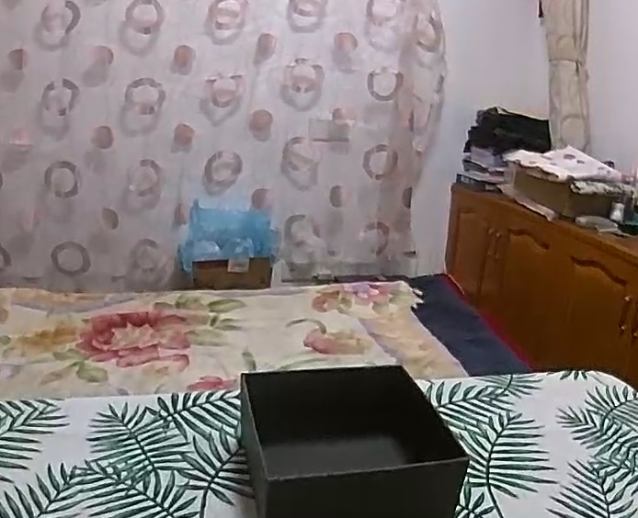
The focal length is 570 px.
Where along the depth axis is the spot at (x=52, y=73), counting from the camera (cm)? The camera is 191.1cm from the spot at (x=52, y=73).
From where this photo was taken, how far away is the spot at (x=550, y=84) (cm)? Around 222.4cm.
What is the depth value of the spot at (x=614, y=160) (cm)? 202.8cm from the camera.
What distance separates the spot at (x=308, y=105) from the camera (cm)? I'd say 222.6cm.
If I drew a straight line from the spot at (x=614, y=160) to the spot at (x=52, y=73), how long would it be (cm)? Close to 217.1cm.
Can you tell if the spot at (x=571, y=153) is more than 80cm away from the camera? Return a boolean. true
